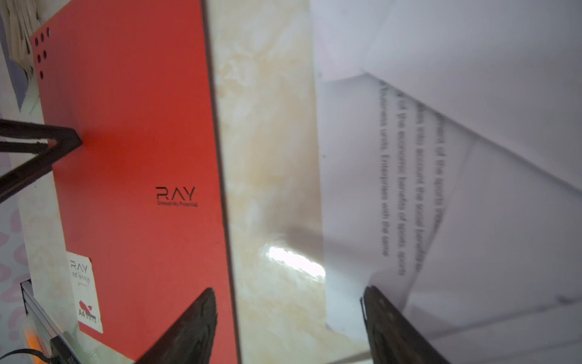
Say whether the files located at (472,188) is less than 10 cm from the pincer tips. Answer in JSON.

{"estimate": true}

